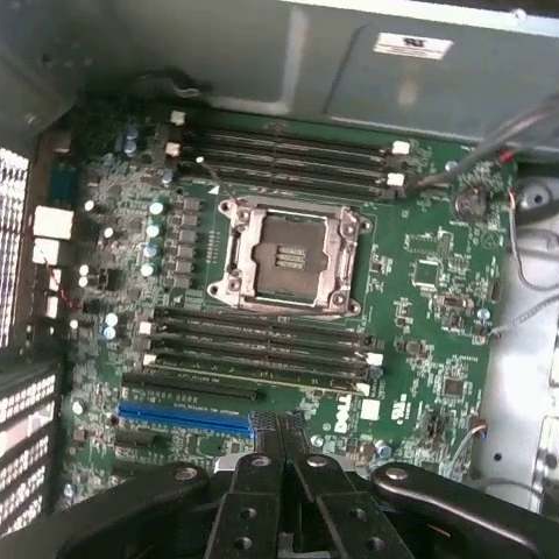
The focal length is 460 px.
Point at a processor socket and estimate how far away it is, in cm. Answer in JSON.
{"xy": [289, 249], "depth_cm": 31.2}
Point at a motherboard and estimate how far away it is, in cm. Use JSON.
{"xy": [261, 270], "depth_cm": 31.2}
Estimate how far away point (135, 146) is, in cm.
30.6
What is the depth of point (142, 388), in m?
0.31
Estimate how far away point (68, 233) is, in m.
0.28
